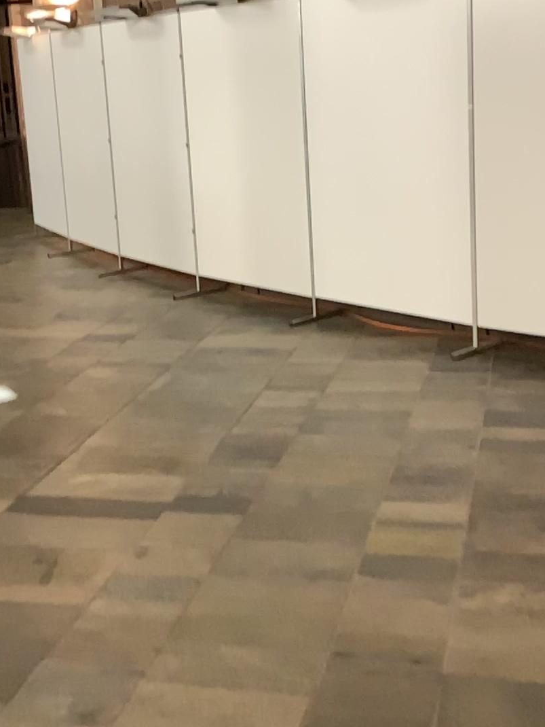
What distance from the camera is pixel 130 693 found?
2845 millimetres

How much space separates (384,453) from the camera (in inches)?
171

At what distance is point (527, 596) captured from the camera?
322 cm

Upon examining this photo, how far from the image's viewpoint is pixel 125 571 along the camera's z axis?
350 centimetres

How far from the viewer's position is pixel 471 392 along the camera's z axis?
16.4 ft

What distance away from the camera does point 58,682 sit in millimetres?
2906

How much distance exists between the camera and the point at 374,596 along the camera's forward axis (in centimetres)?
327

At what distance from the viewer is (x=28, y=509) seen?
4005 millimetres

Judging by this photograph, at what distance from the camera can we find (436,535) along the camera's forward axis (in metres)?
3.62
